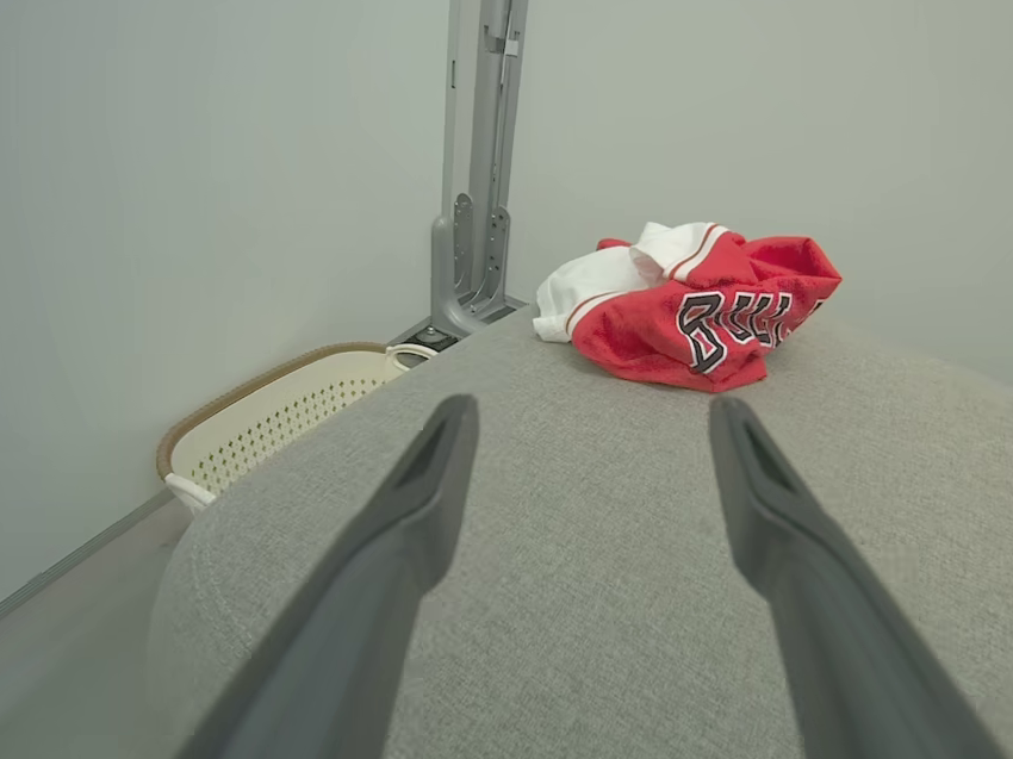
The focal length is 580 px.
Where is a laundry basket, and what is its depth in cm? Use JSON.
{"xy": [279, 415], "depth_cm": 65.0}
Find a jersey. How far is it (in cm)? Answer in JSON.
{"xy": [700, 313], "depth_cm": 34.2}
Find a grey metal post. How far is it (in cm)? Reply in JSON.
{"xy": [483, 153], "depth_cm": 83.5}
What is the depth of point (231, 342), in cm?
58.0
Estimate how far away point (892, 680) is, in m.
0.062
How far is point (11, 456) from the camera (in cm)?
43.5
